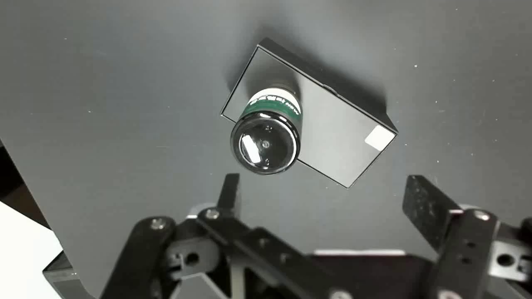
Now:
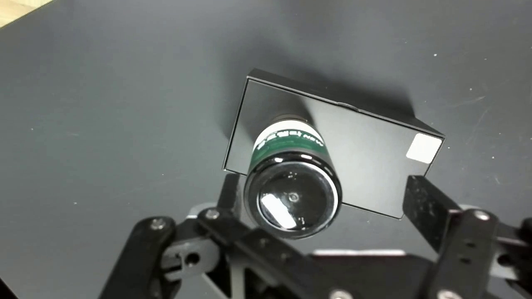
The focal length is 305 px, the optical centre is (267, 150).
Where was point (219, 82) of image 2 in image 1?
[234, 41]
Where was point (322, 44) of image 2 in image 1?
[327, 32]
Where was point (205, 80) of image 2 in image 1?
[223, 36]
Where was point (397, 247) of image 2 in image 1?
[343, 213]
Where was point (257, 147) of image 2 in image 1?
[250, 102]
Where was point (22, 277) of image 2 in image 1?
[32, 161]
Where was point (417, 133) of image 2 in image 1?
[377, 125]
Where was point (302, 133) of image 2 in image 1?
[285, 101]
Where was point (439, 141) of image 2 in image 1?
[392, 135]
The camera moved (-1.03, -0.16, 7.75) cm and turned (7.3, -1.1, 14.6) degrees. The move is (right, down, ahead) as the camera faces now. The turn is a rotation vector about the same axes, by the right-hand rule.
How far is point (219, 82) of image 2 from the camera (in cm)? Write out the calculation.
Match in image 1: (234, 41)
Lens distortion: small
With the camera's turn undone = (234, 41) rotated by (-7.3, 1.1, -14.6) degrees = (220, 93)
Parallax in y = 93 - 82 = 11 px
Pixels from centre = 93 - 150 = -57 px
Depth = (focal length × move down - pixels from centre × move ahead) / parallax = (305 × (-0.16) - (-57) × 7.75) / 11 = (-48.8 - (-441.75)) / 11 = 392.95 / 11 = 35.7 cm
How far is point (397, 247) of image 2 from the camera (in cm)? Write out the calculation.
Match in image 1: (343, 213)
Lens distortion: small
With the camera's turn undone = (343, 213) rotated by (-7.3, 1.1, -14.6) degrees = (371, 232)
Parallax in x = 371 - 397 = -26 px
Pixels from centre = 371 - 267 = 104 px
Depth = (focal length × move right - pixels from centre × move ahead) / parallax = (305 × (-1.03) - 104 × 7.75) / (-26) = (-314.15 - 806) / (-26) = -1120.15 / (-26) = 43.1 cm
